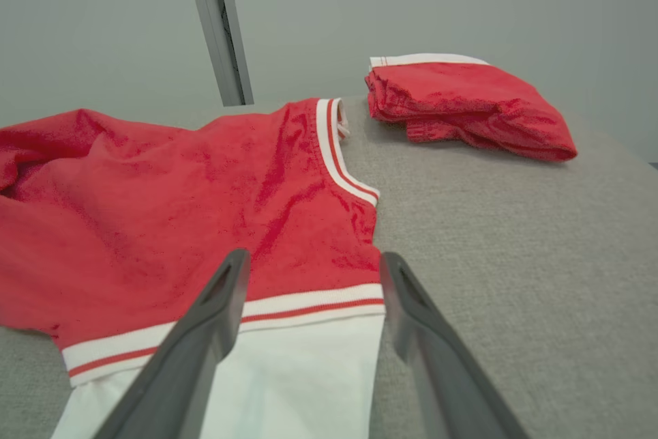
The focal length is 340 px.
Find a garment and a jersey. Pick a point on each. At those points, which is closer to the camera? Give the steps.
Garment: pixel (458, 101), depth ≈ 25.0 cm
Jersey: pixel (64, 237), depth ≈ 21.3 cm
Depths: 21.3 < 25.0
Closer: jersey
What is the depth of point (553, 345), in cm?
15.5
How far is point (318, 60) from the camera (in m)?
0.640
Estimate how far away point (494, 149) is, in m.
0.275
